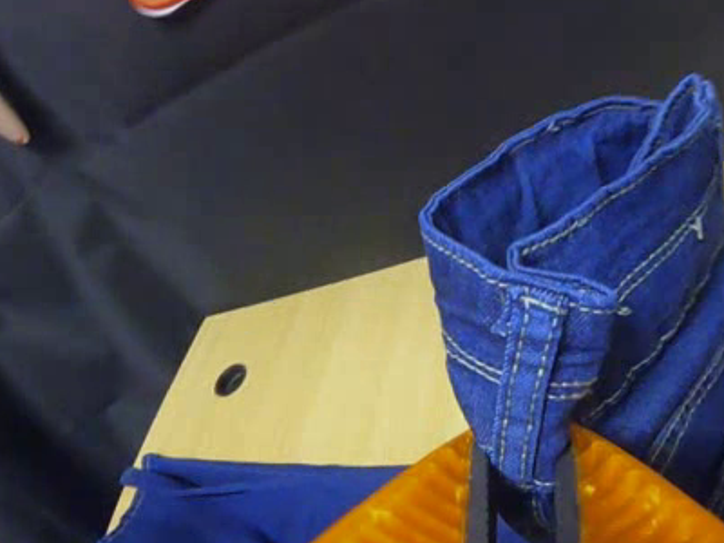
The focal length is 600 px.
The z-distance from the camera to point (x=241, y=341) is 78 cm.
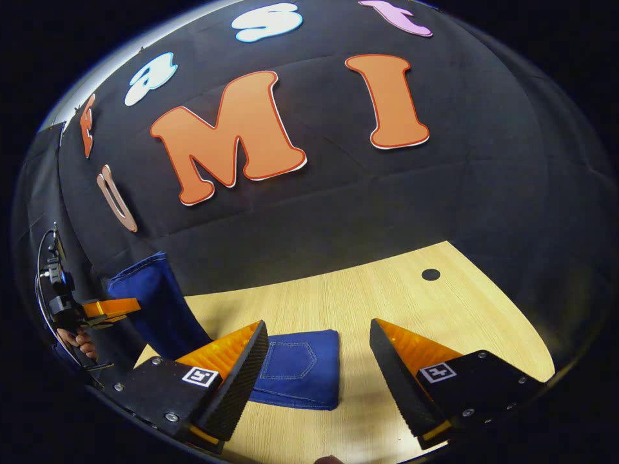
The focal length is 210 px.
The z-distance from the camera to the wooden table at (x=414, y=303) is 43 cm.
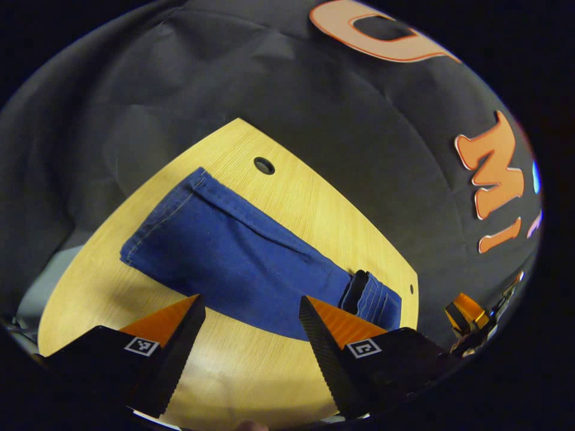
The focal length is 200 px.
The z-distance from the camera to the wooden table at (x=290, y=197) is 43 cm.
